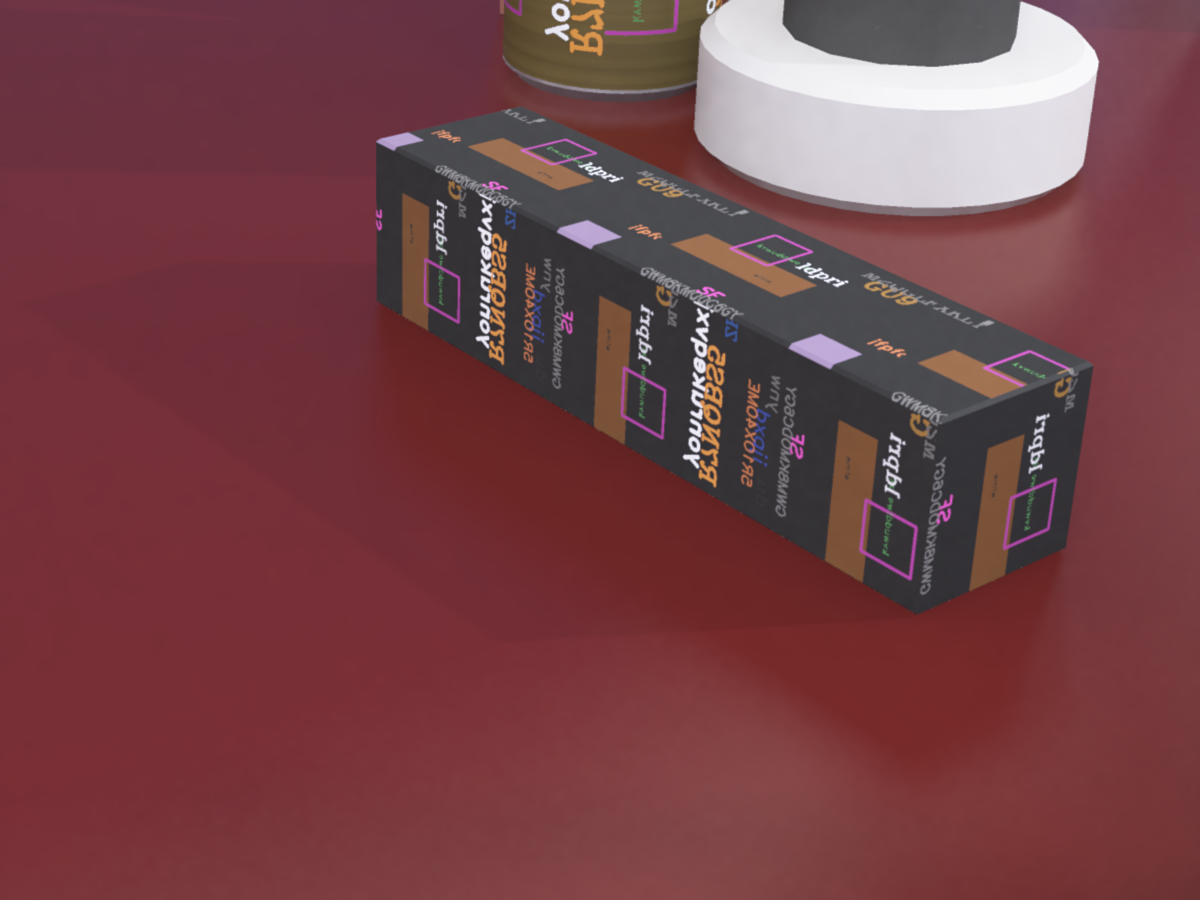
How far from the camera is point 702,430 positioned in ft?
1.543

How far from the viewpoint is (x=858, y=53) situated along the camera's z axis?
24.47 inches

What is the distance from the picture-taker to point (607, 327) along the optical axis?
48.6 cm

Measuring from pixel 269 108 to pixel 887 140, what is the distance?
18.5cm

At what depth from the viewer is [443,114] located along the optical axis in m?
0.675

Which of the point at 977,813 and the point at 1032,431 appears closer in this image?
the point at 977,813

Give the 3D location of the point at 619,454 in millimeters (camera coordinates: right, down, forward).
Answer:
(4, 1, 490)

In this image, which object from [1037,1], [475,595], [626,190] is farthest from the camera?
[1037,1]

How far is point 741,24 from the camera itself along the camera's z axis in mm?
646

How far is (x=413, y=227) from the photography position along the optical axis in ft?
1.746

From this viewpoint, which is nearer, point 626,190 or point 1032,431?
point 1032,431

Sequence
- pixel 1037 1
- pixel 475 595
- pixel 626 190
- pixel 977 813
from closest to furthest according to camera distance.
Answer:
pixel 977 813
pixel 475 595
pixel 626 190
pixel 1037 1

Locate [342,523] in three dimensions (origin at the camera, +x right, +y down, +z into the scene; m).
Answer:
(-0.051, 0.015, 0.459)

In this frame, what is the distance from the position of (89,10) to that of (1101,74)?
32.4cm

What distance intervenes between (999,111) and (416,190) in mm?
168

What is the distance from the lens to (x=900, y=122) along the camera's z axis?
0.602 meters

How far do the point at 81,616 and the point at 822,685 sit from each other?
135 millimetres

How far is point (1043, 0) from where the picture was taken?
804mm

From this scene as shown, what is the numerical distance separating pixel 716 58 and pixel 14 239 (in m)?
0.193

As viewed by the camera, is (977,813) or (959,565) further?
(959,565)

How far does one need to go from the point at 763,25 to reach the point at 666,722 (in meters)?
0.297

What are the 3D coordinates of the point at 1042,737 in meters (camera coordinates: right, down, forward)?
(0.077, 0.050, 0.402)

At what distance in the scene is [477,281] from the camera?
0.518m
